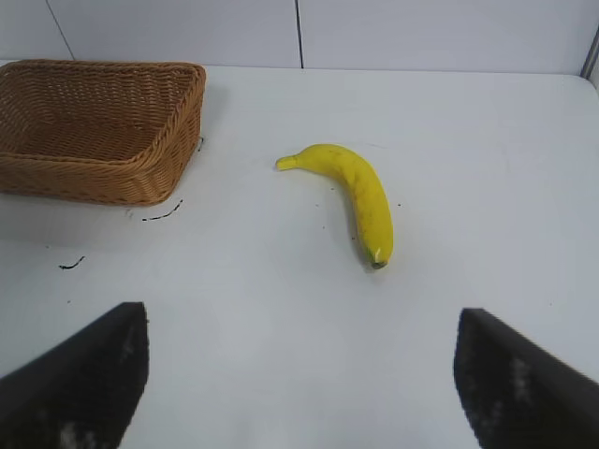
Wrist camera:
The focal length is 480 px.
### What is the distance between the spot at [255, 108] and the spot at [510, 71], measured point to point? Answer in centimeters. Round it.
36 centimeters.

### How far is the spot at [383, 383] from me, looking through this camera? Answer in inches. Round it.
15 inches.

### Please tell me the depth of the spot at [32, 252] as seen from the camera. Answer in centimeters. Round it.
49 centimeters.

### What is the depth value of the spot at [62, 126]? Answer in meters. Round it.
0.64 meters.

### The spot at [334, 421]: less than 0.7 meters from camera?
Yes.

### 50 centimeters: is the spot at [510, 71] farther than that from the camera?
Yes.

